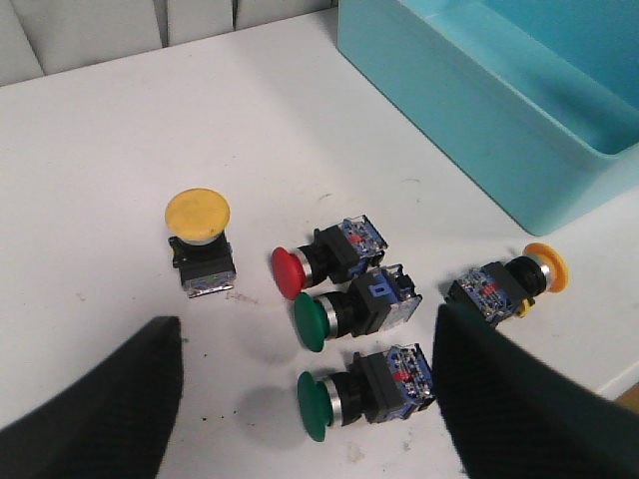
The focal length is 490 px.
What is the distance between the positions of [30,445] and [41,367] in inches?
10.27

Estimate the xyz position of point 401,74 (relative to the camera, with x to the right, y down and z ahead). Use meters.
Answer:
(0.072, -0.126, 0.433)

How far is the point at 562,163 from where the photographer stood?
12.90 inches

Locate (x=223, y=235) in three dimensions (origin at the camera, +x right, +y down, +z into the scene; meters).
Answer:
(-0.060, 0.011, 0.304)

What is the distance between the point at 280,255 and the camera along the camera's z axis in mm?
319

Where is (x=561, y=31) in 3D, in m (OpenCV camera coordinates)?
(0.254, -0.195, 0.518)

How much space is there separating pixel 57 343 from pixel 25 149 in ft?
0.573

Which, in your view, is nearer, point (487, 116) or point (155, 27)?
point (487, 116)

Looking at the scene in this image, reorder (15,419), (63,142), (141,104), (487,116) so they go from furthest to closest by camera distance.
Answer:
(141,104), (63,142), (487,116), (15,419)

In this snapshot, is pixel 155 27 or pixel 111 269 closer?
pixel 111 269

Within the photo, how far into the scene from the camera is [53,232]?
34.8cm

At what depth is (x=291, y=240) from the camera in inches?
14.40

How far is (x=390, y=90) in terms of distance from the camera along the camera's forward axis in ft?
1.501

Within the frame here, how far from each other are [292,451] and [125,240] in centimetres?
18.3

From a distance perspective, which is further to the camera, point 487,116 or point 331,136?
point 331,136

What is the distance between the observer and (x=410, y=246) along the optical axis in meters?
0.375

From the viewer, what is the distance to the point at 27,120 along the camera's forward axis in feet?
1.344

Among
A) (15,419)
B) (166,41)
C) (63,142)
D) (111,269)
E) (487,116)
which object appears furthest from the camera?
(166,41)

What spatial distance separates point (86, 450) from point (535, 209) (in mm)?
356

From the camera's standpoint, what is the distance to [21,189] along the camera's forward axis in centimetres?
36.7

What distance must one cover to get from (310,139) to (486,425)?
362mm

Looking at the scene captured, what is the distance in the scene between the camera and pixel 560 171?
0.333 metres

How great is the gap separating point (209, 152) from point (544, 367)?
0.360 m
